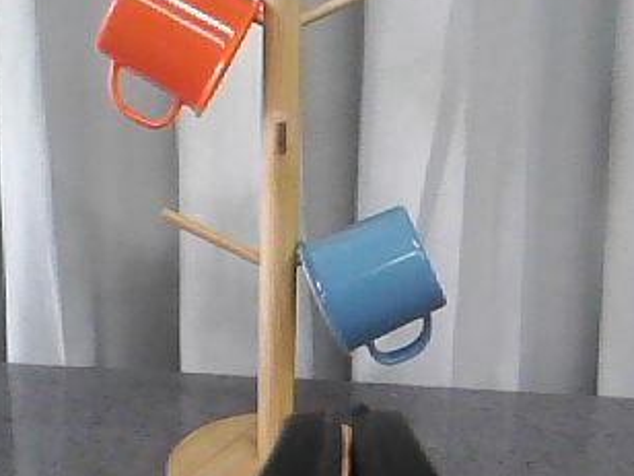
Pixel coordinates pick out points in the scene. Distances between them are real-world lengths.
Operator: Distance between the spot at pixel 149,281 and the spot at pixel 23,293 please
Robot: ~0.094 meters
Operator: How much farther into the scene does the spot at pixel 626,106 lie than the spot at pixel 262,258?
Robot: ~0.100 meters
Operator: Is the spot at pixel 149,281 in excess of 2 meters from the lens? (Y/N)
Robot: N
